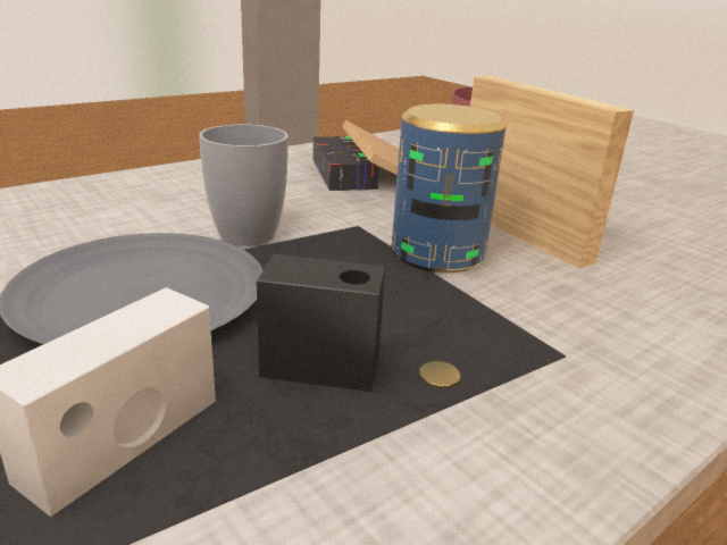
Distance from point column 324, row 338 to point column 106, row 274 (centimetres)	19.1
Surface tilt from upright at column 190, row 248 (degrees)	66
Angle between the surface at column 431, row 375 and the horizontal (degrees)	1
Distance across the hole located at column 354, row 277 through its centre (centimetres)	1.6
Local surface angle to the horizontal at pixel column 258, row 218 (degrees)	79
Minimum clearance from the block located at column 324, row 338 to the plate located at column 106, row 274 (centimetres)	2.5
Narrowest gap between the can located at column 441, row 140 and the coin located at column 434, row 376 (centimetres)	11.4
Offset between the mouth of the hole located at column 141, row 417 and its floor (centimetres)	0.4
